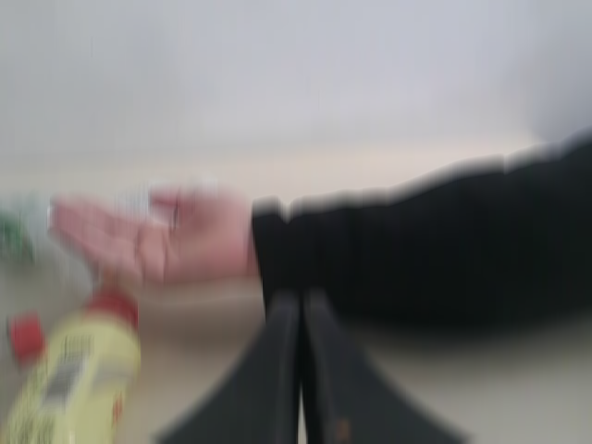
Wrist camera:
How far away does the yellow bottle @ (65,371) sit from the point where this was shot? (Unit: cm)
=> About 27.3 cm.
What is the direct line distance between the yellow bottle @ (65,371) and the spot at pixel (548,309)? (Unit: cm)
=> About 30.6 cm.
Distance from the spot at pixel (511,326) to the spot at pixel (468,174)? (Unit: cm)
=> About 10.9 cm.
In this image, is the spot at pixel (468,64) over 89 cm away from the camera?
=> No.
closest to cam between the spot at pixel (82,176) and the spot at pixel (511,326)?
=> The spot at pixel (511,326).
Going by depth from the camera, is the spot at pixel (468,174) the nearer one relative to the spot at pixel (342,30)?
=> Yes.
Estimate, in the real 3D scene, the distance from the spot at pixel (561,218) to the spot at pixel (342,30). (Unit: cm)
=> About 42.2 cm.
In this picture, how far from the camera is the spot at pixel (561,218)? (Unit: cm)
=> About 28.8 cm.
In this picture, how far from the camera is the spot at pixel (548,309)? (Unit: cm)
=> About 30.4 cm.
